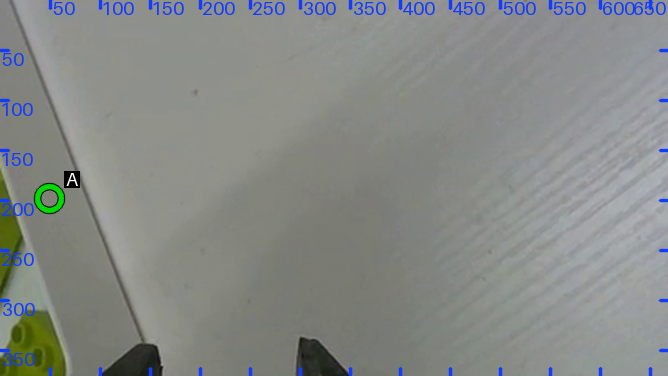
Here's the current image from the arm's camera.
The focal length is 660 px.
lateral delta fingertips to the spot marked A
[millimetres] left by 75
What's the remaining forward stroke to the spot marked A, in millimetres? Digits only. 112
